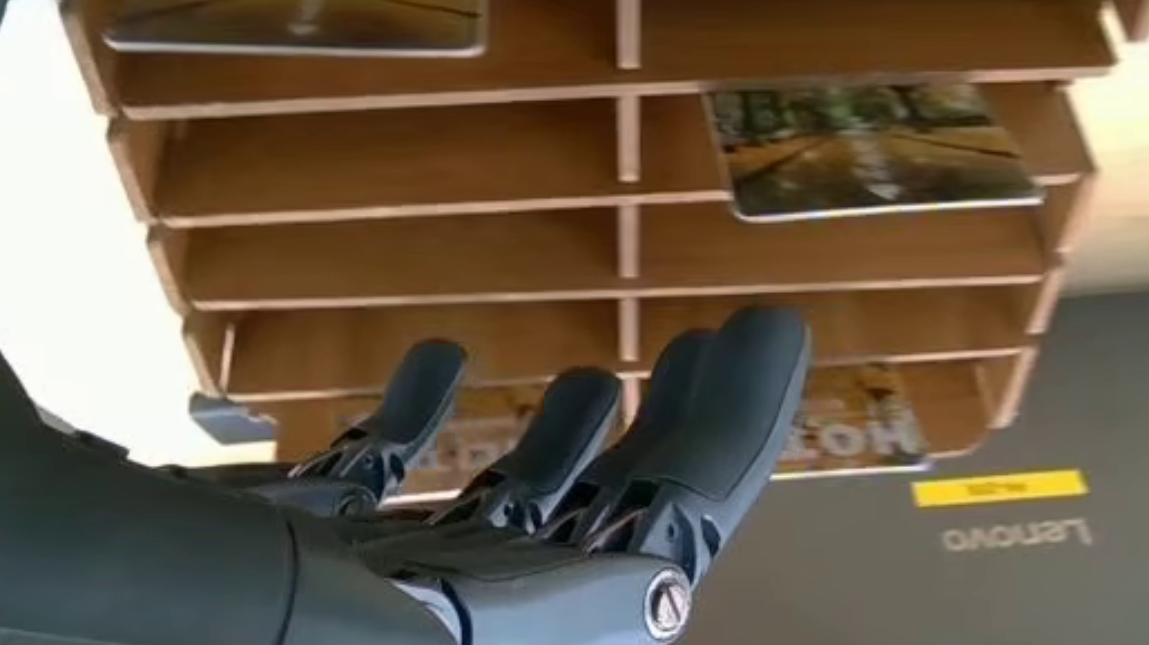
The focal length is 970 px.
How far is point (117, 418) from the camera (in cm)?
52.4
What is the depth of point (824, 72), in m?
0.187
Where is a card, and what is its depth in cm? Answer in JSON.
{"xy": [877, 150], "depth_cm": 17.3}
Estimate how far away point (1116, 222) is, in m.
0.428
